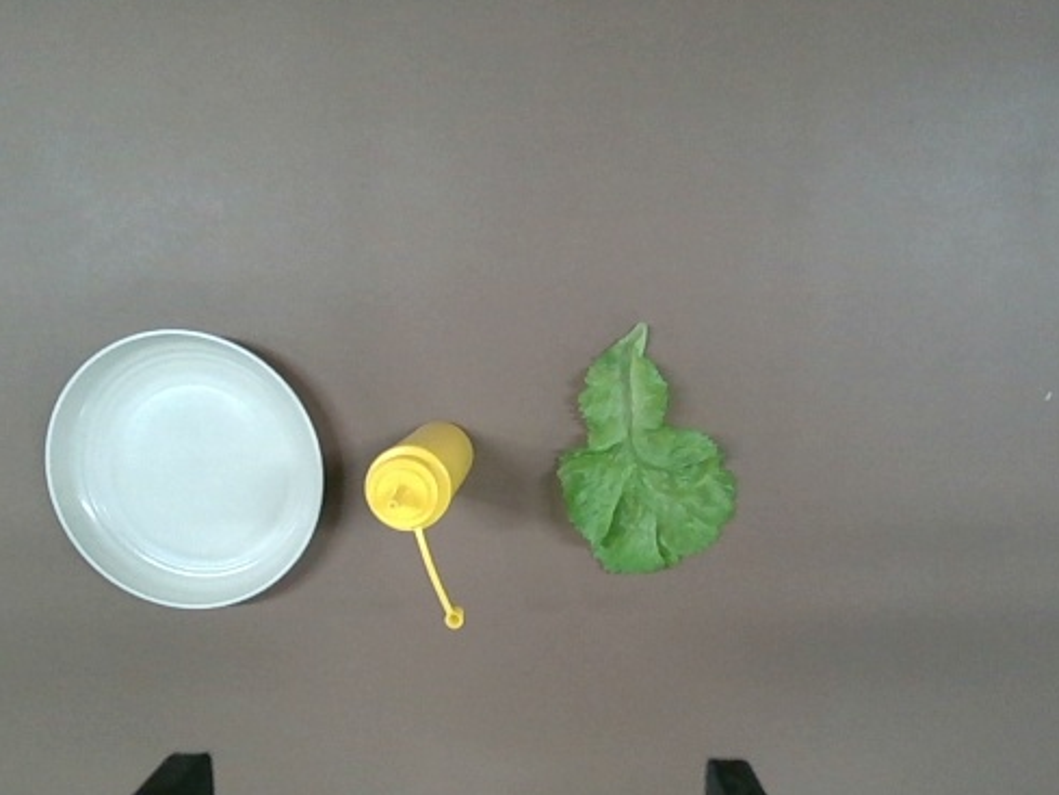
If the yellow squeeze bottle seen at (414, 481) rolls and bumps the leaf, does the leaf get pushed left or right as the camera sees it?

right

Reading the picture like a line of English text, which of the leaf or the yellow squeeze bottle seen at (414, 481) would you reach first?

the yellow squeeze bottle

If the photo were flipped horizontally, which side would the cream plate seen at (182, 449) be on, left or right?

right

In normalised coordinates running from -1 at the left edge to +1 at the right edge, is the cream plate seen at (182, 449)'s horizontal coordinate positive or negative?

negative

